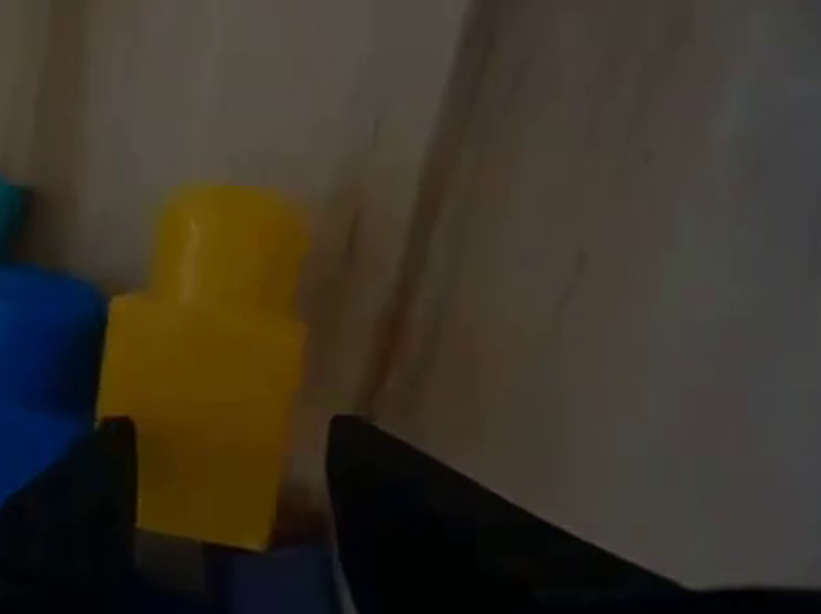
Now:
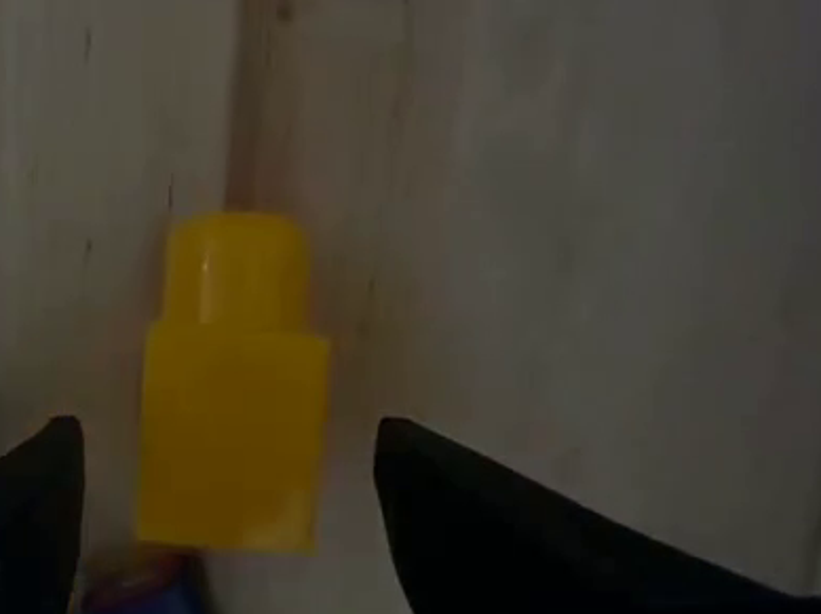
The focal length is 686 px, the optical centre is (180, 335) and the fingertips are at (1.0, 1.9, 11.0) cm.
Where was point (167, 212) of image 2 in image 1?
[365, 151]
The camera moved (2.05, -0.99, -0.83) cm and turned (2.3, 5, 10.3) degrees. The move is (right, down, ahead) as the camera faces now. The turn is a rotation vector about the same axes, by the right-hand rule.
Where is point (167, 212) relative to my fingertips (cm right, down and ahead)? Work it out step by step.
In image 1: (365, 151)
Lens distortion: small
Corrected for the turn = (365, 151) rotated by (-2.3, -5, -10.3) degrees = (269, 159)
Shift in x = 269 - 167 = 102 px
Pixels from centre = 269 - 180 = 89 px
Depth = (focal length · move right - pixels from centre · move ahead) / shift = (686 · 2.05 - 89 · (-0.83)) / 102 = (1406.3 - (-73.87)) / 102 = 1480.17 / 102 = 14.5 cm
Right of the camera = (x - centre x) · depth / focal length = (167 - 180) · 14.5 / 686 = -0.3 cm
Down from the camera = (y - centre y) · depth / focal length = (212 - 335) · 14.5 / 686 = -2.6 cm
Offset = (right, down, depth) - fingertips = (-0.3, -2.6, 14.5) - (1.0, 1.9, 11.0) = (-1.3, -4.5, 3.5) cm
Between the fingers? no
